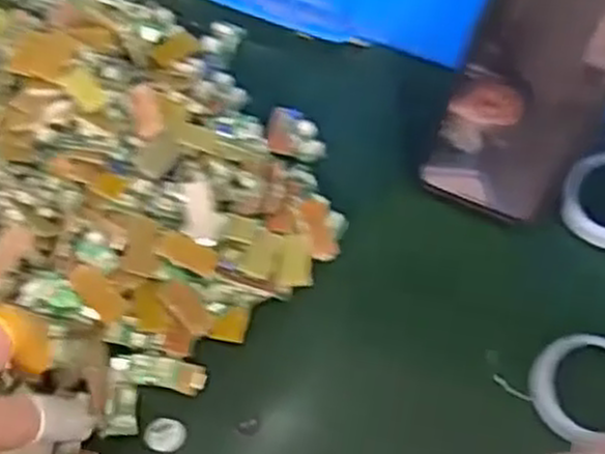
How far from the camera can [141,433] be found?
14.90 inches

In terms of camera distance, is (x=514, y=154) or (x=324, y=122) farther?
(x=324, y=122)

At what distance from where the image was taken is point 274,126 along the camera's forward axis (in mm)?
474

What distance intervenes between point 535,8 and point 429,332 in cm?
16.3

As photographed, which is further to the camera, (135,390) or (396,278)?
(396,278)

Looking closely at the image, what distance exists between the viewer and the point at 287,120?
18.63 inches

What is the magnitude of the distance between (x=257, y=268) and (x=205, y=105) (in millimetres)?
106

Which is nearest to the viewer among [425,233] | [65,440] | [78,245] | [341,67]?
[65,440]

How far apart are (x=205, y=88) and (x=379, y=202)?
12.0cm

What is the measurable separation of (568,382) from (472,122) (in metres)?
0.14

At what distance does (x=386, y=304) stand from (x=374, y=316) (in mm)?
11

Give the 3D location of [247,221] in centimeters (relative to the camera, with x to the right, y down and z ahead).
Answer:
(-3.0, -0.2, 43.0)

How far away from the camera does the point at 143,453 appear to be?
0.38 m

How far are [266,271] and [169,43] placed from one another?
0.17m

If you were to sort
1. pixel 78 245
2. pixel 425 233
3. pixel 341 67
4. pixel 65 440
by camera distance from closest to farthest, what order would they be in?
1. pixel 65 440
2. pixel 78 245
3. pixel 425 233
4. pixel 341 67

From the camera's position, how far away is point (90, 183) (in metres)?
0.42

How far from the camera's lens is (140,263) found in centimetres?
40.9

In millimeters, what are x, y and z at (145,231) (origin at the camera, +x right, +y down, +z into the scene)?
(-81, 3, 412)

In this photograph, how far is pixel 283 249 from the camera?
42.6cm

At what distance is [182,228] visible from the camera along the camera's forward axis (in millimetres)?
419

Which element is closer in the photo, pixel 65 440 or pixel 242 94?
pixel 65 440

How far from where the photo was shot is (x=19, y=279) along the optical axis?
0.39 m

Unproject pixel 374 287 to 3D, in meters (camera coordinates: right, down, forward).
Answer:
(0.037, 0.033, 0.425)
